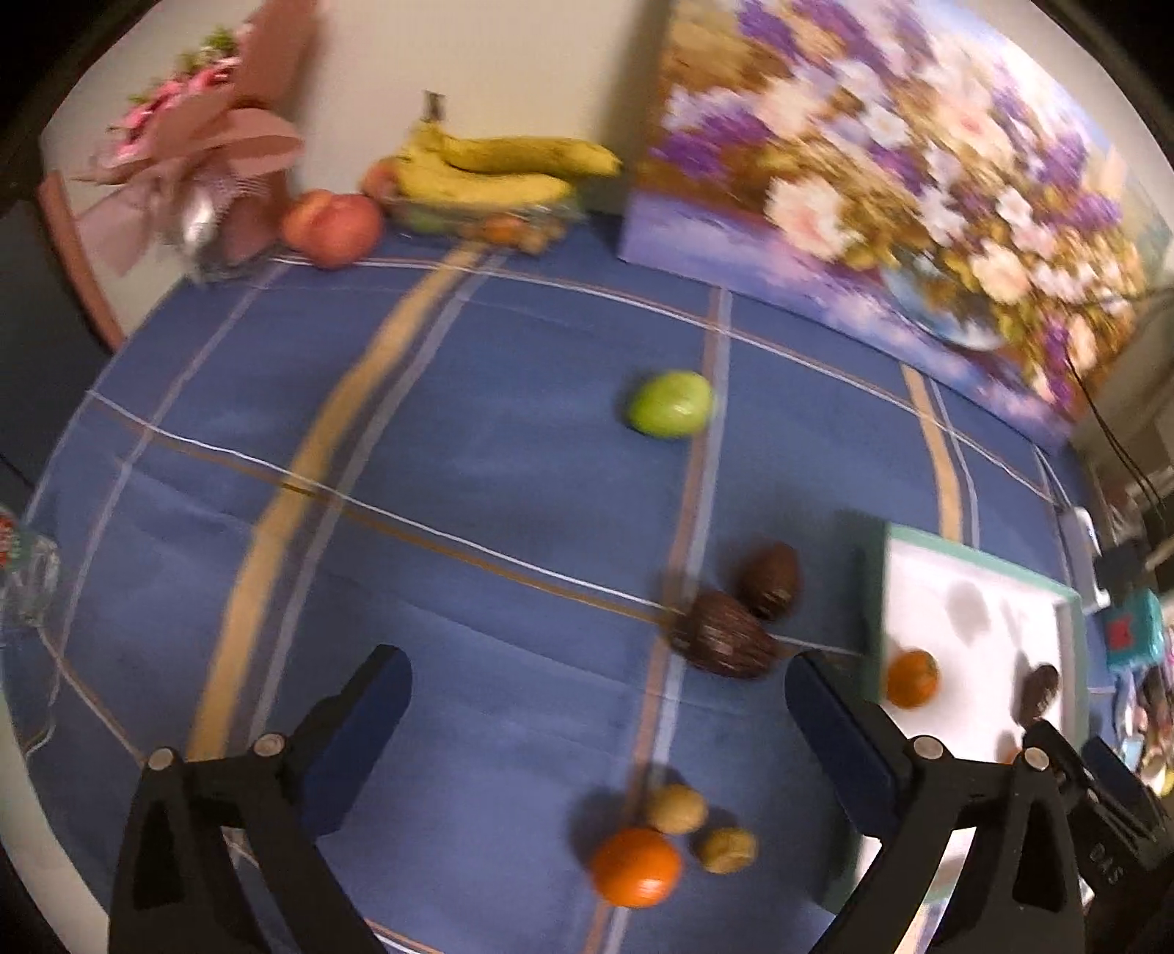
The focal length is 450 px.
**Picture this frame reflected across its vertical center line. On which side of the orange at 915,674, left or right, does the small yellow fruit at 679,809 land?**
right

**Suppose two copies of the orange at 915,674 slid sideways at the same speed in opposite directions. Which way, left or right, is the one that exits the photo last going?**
left

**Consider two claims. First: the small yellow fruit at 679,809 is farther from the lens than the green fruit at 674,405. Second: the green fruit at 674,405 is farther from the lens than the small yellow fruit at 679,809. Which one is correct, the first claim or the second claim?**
the second claim

